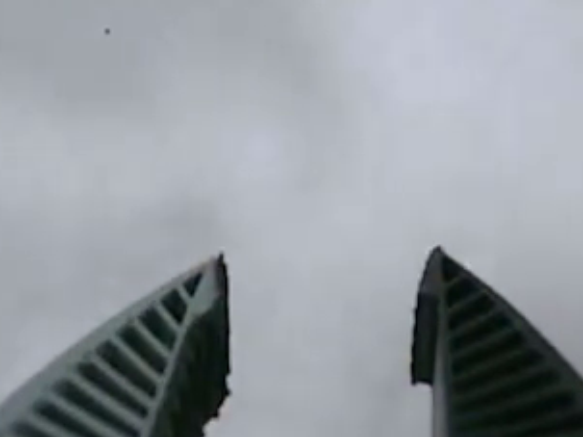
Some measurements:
Q: Depth estimate for the surface at (301, 166), please. Answer in cm.
A: 15.8 cm, roughly.
Q: How far is the surface at (526, 176) located from the surface at (66, 56) in cm?
A: About 8.7 cm.
Q: Please report the distance between the lens and the surface at (58, 316). Answer in cm.
A: Estimated at 16.0 cm.
Q: the camera and the surface at (526, 176) less than 12 cm apart? Yes or no?
A: no
Q: The surface at (293, 77) is how far from the camera in cm?
A: 15.5 cm or so.
Q: Quick one: depth of the surface at (64, 335) in cm?
A: Its depth is about 16.1 cm.
